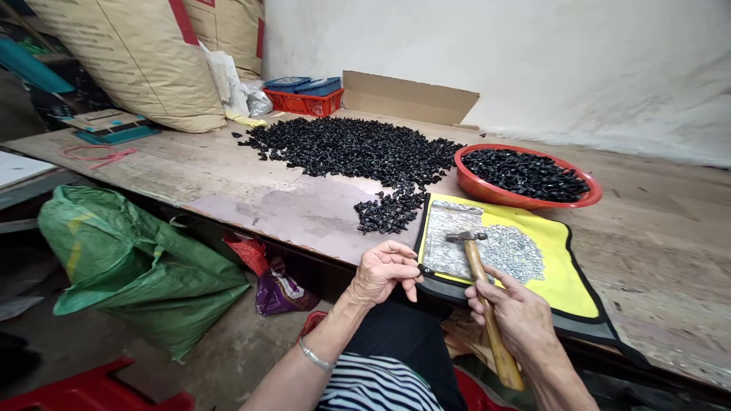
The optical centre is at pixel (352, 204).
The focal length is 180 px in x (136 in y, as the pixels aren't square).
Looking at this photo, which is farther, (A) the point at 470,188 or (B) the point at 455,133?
(B) the point at 455,133

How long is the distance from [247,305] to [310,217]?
0.852m

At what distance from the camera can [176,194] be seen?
0.450 meters

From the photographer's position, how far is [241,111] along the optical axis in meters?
0.789

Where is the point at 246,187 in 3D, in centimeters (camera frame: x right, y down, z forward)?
(-27.7, -6.0, 47.3)

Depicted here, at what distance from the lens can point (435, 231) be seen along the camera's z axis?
37.0 cm

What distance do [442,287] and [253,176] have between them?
0.551 m

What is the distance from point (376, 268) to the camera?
0.775 ft

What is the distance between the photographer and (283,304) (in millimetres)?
746

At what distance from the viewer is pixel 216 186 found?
0.472 meters

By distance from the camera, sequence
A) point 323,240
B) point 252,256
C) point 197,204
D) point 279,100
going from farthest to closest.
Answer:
point 279,100, point 252,256, point 197,204, point 323,240

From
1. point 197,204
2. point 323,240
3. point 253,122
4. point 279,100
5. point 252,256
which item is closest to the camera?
point 323,240

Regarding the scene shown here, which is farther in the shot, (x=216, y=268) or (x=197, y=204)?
(x=216, y=268)

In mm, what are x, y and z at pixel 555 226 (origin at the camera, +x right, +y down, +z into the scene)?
(436, 62, 386)

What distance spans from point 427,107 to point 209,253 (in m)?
1.293

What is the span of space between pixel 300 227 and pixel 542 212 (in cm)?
60.6

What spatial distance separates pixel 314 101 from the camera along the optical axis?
0.793 metres

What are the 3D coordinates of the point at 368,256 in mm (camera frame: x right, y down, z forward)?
(24, 102, 266)

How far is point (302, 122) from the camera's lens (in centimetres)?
76.1

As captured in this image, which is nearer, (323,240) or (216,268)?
(323,240)

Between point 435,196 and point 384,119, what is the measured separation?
2.152 ft

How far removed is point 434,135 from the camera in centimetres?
74.9

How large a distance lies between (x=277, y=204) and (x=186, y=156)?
1.404ft
